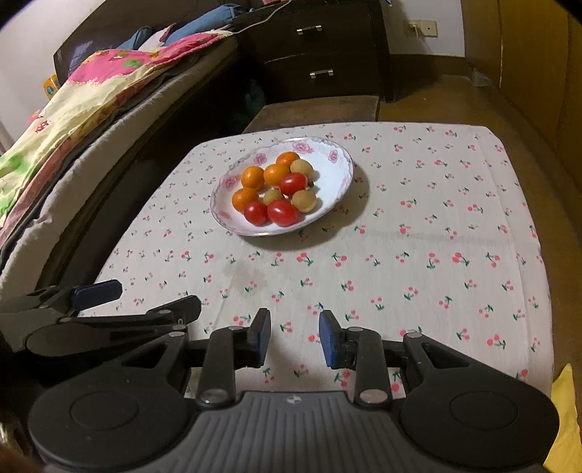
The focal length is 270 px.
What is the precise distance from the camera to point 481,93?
0.880m

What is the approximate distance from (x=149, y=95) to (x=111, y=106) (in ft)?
0.383

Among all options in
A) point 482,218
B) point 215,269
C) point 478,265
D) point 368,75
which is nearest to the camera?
point 478,265

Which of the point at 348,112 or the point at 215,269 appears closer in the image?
the point at 215,269

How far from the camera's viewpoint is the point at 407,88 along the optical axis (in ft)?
3.337

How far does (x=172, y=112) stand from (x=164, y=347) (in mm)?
689

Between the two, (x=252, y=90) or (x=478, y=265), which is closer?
(x=478, y=265)

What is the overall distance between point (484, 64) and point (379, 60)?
522mm

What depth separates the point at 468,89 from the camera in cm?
92.1

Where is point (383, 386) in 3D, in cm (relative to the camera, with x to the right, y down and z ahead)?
(2.3, 3.4, 6.1)

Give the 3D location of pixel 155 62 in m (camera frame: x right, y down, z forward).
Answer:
(-0.362, -0.503, 0.513)

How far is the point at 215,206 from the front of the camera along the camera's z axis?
1.109 feet

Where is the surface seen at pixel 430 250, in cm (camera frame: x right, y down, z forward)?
(14.0, -0.2, 25.1)

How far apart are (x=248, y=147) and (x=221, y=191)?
6.07 inches

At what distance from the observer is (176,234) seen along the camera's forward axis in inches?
14.73

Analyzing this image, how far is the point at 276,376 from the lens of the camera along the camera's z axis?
0.737 ft

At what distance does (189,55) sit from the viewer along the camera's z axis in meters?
0.620

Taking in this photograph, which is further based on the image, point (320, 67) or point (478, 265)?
point (320, 67)

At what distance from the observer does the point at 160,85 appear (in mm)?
540

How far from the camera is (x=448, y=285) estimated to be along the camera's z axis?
22.4cm

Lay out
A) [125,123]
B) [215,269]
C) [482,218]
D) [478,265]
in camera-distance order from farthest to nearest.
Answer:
[125,123] > [215,269] > [482,218] > [478,265]

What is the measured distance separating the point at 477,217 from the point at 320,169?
0.213 metres

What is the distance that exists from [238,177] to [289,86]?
0.847 meters
